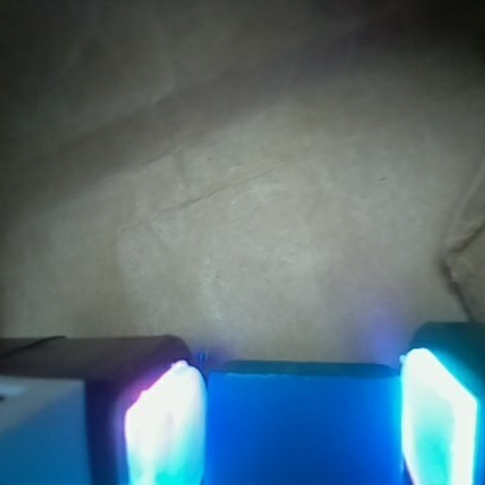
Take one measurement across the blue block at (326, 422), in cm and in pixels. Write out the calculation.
Actual span: about 3.0 cm
Opposite edges: (208, 422), (400, 422)
Apparent span = 400 - 208 = 192 px
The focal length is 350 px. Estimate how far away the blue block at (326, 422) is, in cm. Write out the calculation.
Depth = focal length * actual span / apparent span = 350 * 3.0 / 192 = 5.5 cm
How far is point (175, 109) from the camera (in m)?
0.073
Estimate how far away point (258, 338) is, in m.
0.068
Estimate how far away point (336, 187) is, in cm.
7.1
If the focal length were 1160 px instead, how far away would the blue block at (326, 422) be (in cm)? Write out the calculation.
Depth = focal length * actual span / apparent span = 1160 * 3.0 / 192 = 18.1 cm
